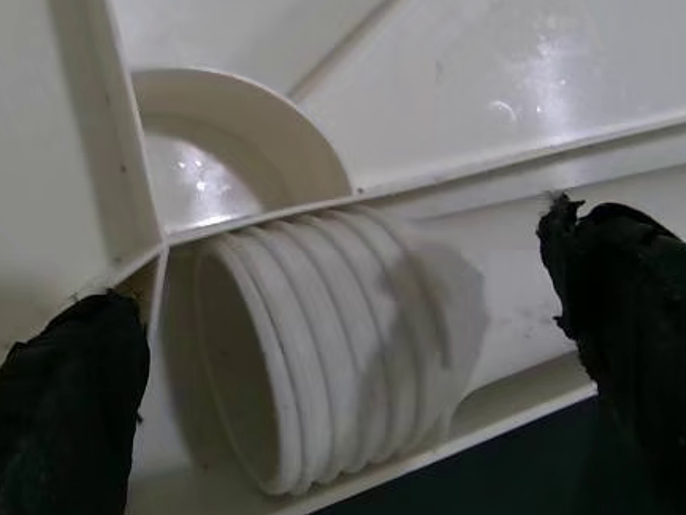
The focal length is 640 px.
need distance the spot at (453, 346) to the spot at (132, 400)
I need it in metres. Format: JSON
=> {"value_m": 0.055}
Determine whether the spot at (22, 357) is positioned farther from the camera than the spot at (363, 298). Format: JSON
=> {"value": false}
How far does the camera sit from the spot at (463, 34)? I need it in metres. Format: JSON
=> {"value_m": 0.169}
